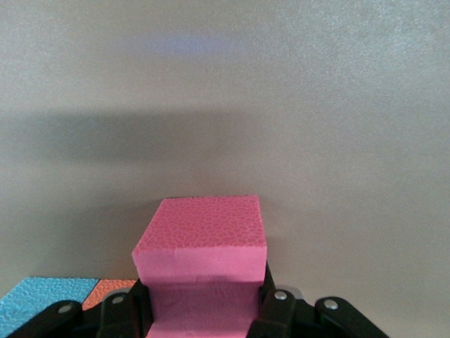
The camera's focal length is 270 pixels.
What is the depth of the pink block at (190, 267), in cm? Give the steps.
Physical size ≈ 5.6 cm
Opposite edges: (137, 270), (264, 265)
Size in pixels = √((264 − 137)² + (270 − 265)²) = 127 px
Distance from the camera = focal length × physical size ÷ size in pixels = 270 × 5.6 ÷ 127 = 11.9 cm
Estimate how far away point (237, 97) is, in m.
0.152
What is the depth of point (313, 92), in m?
0.148
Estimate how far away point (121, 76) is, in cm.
15.3
